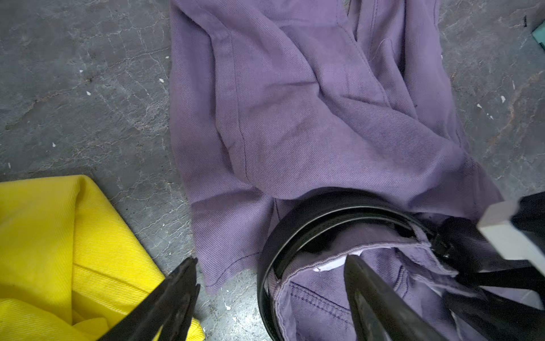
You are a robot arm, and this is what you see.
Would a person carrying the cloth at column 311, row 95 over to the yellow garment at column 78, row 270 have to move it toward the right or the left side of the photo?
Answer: left
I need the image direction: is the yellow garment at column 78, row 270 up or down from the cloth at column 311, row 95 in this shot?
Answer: down
